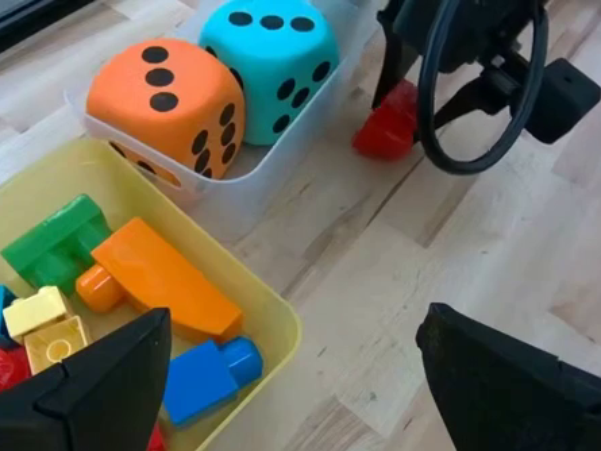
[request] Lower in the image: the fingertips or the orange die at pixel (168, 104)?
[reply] the fingertips
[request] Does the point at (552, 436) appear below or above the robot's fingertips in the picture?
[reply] below
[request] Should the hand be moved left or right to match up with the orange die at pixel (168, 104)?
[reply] left
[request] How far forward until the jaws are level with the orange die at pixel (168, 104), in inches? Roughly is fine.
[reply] 7 inches
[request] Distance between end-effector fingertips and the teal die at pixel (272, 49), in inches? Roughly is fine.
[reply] 9 inches
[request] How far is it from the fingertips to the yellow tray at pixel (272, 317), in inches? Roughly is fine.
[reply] 5 inches
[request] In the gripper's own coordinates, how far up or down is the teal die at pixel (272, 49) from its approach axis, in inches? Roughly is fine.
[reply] 3 inches up
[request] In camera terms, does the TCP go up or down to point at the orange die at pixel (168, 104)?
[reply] up
